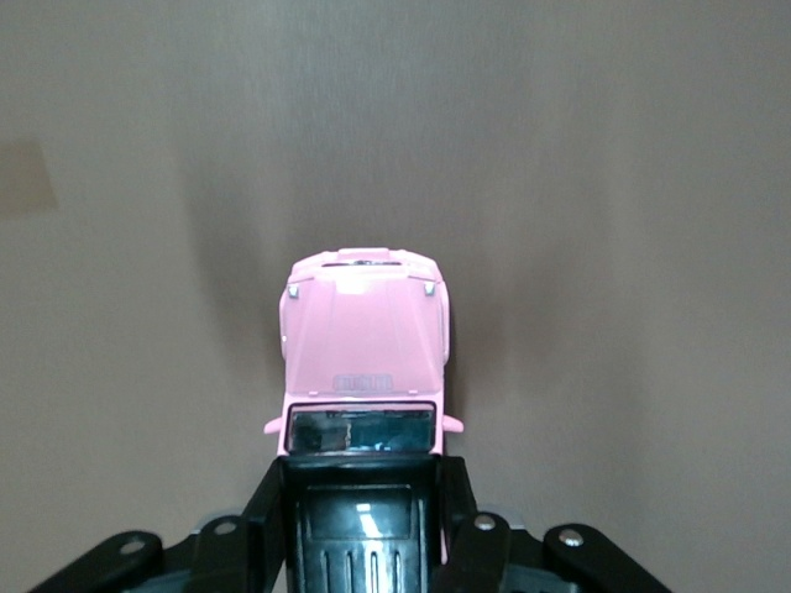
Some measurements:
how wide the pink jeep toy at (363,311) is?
0.046 metres.
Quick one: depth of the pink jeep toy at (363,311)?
0.129 metres.
